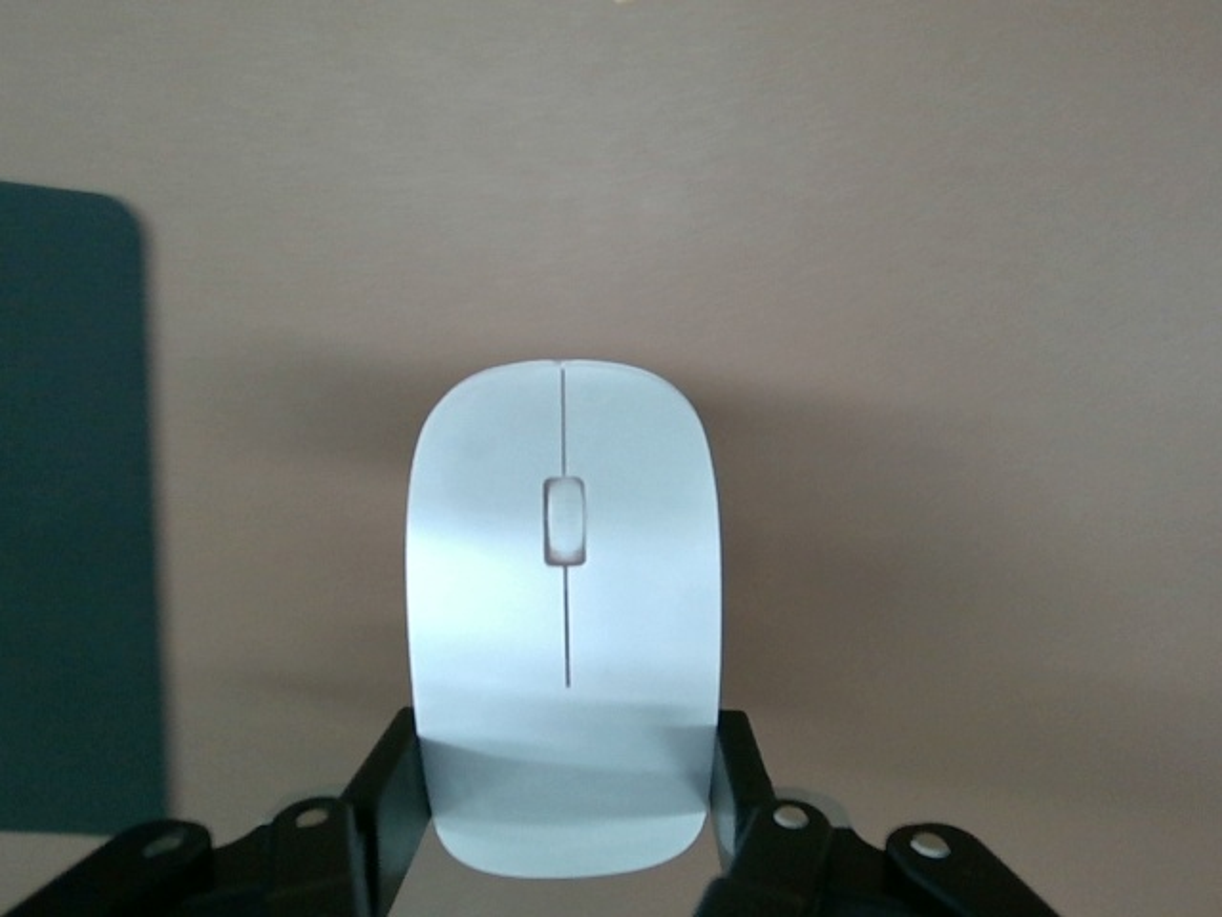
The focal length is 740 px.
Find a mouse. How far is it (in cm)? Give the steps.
Pixel: (562, 553)
Edge pixels: (407, 618), (720, 618)
Size in pixels = 720 - 407 = 313 px
Physical size ~ 5.7 cm
Distance = focal length * physical size / size in pixels = 740 * 5.7 / 313 = 13.5 cm
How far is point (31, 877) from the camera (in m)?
0.252
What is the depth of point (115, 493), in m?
0.221
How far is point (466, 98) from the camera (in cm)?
19.9
